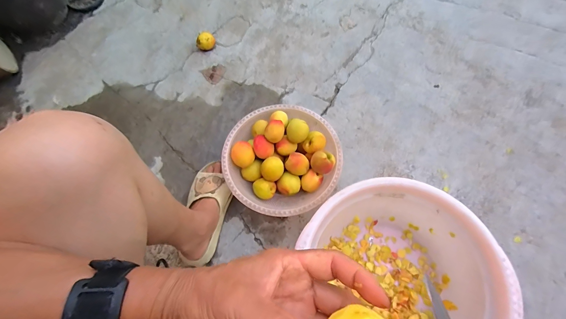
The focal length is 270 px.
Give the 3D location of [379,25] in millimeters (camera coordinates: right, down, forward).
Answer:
(314, -434, 890)

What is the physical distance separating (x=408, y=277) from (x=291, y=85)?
0.578 metres

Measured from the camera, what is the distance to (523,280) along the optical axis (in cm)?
60.5

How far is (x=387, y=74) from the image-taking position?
0.814 meters

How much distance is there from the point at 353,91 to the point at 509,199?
0.472 m

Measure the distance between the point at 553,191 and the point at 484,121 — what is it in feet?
0.746

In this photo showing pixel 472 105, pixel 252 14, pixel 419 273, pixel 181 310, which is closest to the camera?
pixel 181 310

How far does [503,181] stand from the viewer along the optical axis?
26.95 inches

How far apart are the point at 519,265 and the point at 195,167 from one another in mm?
798

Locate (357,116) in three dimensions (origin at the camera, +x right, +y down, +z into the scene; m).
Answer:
(0.209, -0.120, 0.767)

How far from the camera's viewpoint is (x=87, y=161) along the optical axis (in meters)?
0.233

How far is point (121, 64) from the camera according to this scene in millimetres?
832

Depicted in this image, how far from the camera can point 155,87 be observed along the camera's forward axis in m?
0.816

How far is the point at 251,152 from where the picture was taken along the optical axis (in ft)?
2.106

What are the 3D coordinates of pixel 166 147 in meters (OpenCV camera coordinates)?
(-0.315, -0.032, 0.738)

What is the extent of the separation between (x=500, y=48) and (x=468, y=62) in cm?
11.7

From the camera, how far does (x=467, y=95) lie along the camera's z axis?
77.9 cm

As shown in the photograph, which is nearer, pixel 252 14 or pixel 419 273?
pixel 419 273

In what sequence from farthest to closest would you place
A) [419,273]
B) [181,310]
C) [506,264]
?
[419,273] > [506,264] > [181,310]

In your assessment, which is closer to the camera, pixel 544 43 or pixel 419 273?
pixel 419 273

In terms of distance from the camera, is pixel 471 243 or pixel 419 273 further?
pixel 419 273

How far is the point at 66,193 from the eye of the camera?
0.737ft

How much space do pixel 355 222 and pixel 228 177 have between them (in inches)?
12.40
